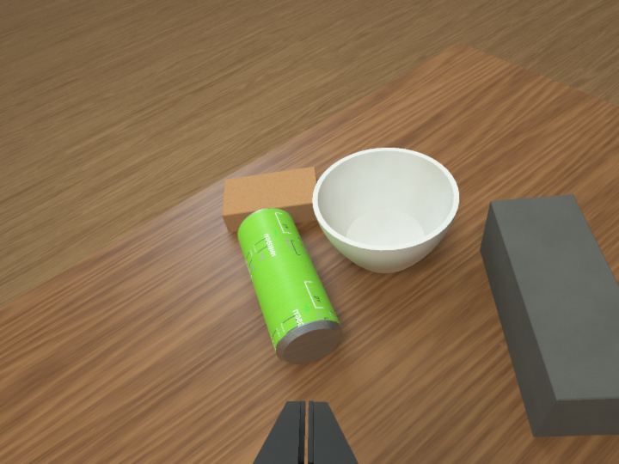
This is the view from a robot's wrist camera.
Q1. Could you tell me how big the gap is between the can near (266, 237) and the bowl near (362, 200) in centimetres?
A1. about 2 cm

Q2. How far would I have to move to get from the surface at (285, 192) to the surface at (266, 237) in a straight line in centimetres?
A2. about 9 cm

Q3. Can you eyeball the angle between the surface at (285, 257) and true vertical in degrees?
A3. about 78 degrees

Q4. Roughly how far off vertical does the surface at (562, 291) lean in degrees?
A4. about 90 degrees

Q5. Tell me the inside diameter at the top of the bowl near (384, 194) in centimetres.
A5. about 11 cm

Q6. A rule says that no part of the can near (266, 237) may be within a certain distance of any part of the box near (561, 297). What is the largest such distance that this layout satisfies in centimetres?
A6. about 12 cm

